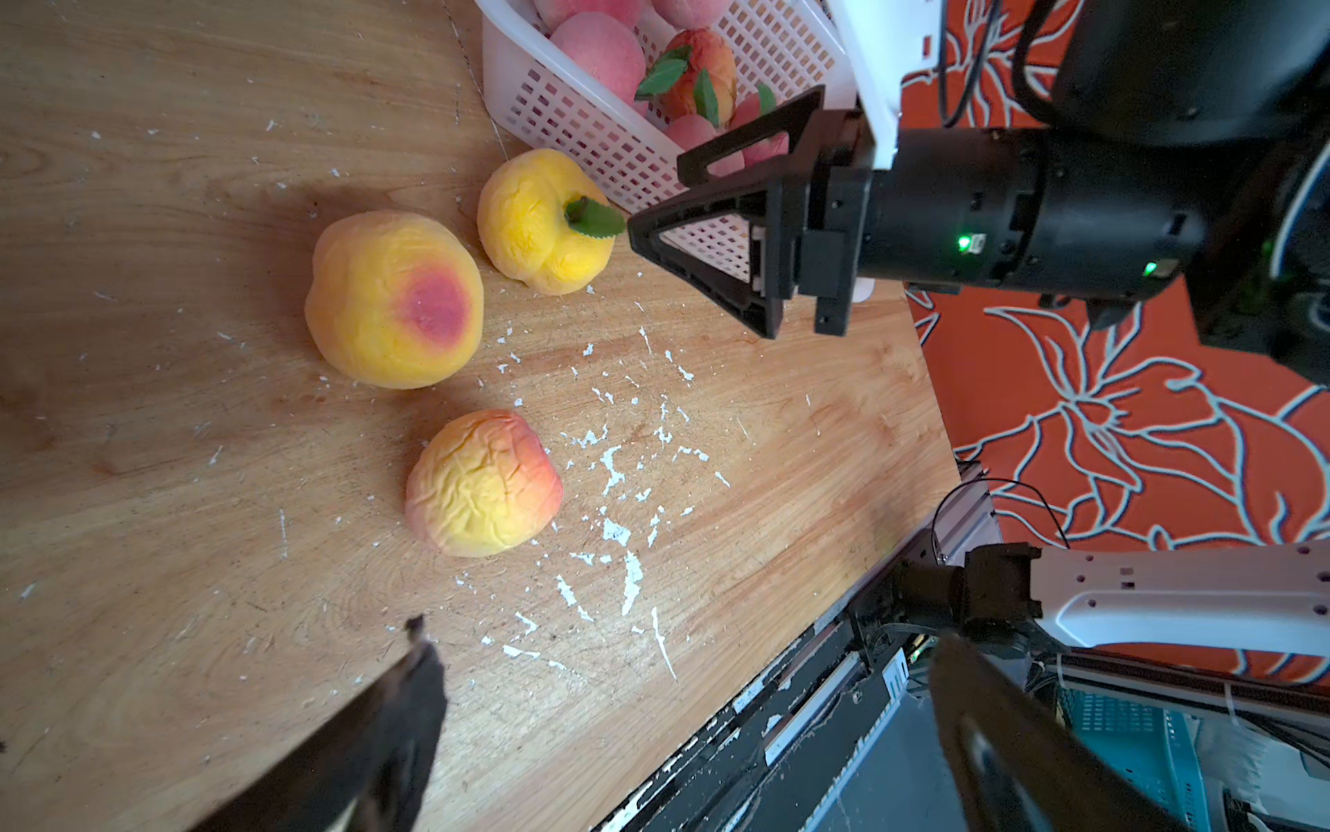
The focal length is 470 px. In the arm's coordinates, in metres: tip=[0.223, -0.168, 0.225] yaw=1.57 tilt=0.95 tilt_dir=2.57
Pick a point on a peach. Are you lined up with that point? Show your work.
Peach: at (482, 483)
Where the gripper would land if it went straight down: (443, 593)
Gap right in the image ≈ -0.003 m
Gap up in the image ≈ 0.049 m
Image right, in the arm's axes = (cos(yaw), sin(yaw)) = (cos(1.57), sin(1.57)) = (0.001, 1.000)
Image up, in the arm's axes = (-sin(yaw), cos(yaw)) = (-1.000, 0.001)
Move = gap right × image right + gap up × image up = -0.003 × (0.001, 1.000) + 0.049 × (-1.000, 0.001) = (-0.049, -0.003) m
Goal = tip + move = (0.223, -0.168) + (-0.049, -0.003) = (0.174, -0.171) m
Length of the move = √((-0.049)² + (-0.003)²) = 0.049 m
Lined up (within 0.02 m)? 0.049 ≥ 0.02, so no
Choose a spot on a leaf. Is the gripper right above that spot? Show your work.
Leaf: at (593, 218)
Where the gripper would land if it went straight down: (443, 593)
Gap right in the image ≈ 0.038 m
Gap up in the image ≈ 0.191 m
Image right, in the arm's axes = (cos(yaw), sin(yaw)) = (cos(1.57), sin(1.57)) = (0.001, 1.000)
Image up, in the arm's axes = (-sin(yaw), cos(yaw)) = (-1.000, 0.001)
Move = gap right × image right + gap up × image up = 0.038 × (0.001, 1.000) + 0.191 × (-1.000, 0.001) = (-0.191, 0.038) m
Goal = tip + move = (0.223, -0.168) + (-0.191, 0.038) = (0.032, -0.130) m
Length of the move = √((-0.191)² + 0.038²) = 0.195 m
Lined up (within 0.02 m)? 0.195 ≥ 0.02, so no
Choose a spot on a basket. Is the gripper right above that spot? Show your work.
Basket: at (556, 108)
Where the gripper would land if it went straight down: (443, 593)
Gap right in the image ≈ 0.016 m
Gap up in the image ≈ 0.262 m
Image right, in the arm's axes = (cos(yaw), sin(yaw)) = (cos(1.57), sin(1.57)) = (0.001, 1.000)
Image up, in the arm's axes = (-sin(yaw), cos(yaw)) = (-1.000, 0.001)
Move = gap right × image right + gap up × image up = 0.016 × (0.001, 1.000) + 0.262 × (-1.000, 0.001) = (-0.262, 0.016) m
Goal = tip + move = (0.223, -0.168) + (-0.262, 0.016) = (-0.039, -0.152) m
Length of the move = √((-0.262)² + 0.016²) = 0.262 m
Lined up (within 0.02 m)? 0.262 ≥ 0.02, so no
